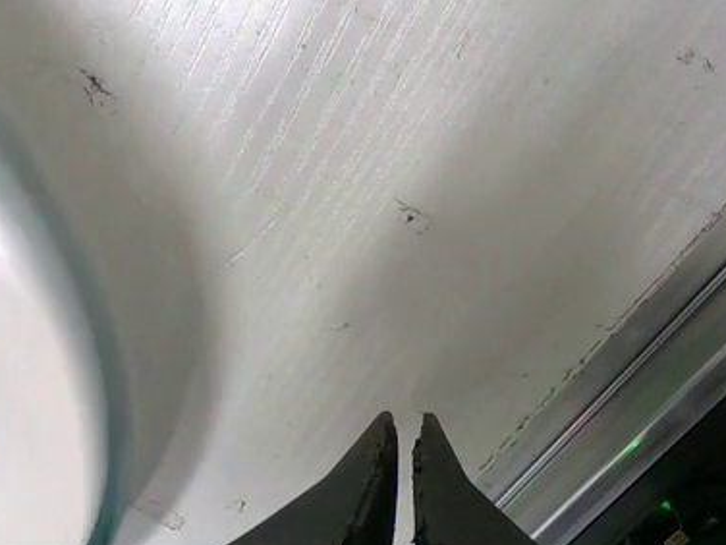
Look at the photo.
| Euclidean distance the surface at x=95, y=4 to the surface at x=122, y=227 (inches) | 1.4 |
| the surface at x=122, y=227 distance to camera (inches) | 5.5 |
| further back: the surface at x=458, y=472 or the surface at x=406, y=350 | surface at x=406, y=350 |
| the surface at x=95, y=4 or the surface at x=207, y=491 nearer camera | surface at x=95, y=4 |
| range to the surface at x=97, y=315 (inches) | 5.8 |
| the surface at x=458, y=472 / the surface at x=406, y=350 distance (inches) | 1.8 |
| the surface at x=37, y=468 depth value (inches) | 6.4 |
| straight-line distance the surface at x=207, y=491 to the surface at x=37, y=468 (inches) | 1.4 |
